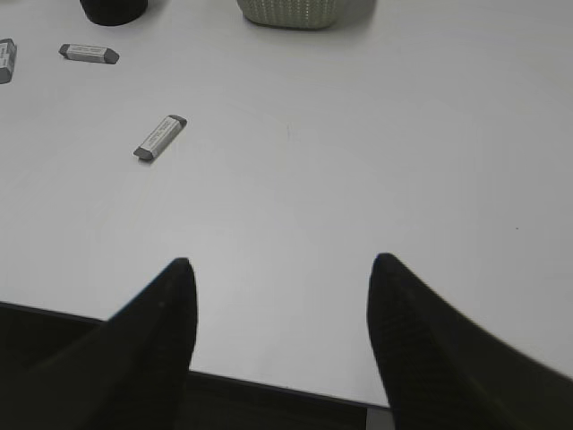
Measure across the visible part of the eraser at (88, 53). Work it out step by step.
Real span: about 6.8 cm
Endpoints: (59, 50), (119, 57)
Span in pixels = sqrt((119 - 59)^2 + (57 - 50)^2) = 60 px
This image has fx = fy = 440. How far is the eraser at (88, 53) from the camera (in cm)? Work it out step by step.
Distance from the camera = focal length * real span / span in pixels = 440 * 6.8 / 60 = 49.9 cm
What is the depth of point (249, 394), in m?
0.315
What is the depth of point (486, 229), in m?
0.376
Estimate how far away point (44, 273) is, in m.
0.364
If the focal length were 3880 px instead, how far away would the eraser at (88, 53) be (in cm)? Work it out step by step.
Distance from the camera = focal length * real span / span in pixels = 3880 * 6.8 / 60 = 439.7 cm
